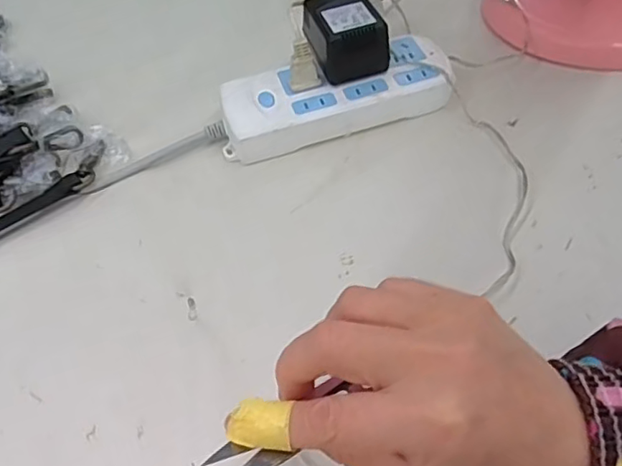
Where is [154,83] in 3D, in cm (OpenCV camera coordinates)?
(-14.2, -13.6, 52.0)

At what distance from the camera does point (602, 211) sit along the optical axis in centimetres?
38.9

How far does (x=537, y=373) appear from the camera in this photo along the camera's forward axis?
217 mm

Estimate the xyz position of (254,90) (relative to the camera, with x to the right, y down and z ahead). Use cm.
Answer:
(-4.5, -11.3, 45.7)

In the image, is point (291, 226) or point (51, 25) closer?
point (291, 226)

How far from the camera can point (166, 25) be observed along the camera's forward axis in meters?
0.58

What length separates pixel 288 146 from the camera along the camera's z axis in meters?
0.44

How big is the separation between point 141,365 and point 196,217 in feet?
0.38

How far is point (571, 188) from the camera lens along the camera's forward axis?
0.40 m

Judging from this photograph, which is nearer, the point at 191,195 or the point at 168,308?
the point at 168,308

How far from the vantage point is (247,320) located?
365 millimetres

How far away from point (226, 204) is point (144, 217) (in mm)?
60

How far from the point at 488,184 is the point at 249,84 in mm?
200

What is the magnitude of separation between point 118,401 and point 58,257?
122 millimetres

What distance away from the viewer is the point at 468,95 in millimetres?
459

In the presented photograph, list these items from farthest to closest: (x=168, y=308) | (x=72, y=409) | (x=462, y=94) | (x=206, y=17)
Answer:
(x=206, y=17), (x=462, y=94), (x=168, y=308), (x=72, y=409)

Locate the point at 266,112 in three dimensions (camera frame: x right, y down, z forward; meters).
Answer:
(-0.034, -0.093, 0.441)

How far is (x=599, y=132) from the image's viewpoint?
1.437ft

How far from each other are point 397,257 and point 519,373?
18.2 centimetres

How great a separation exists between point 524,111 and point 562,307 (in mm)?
176

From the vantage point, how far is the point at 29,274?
0.39 m

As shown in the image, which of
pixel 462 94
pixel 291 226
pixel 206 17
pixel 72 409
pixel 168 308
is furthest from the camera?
pixel 206 17

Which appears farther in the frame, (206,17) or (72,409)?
(206,17)
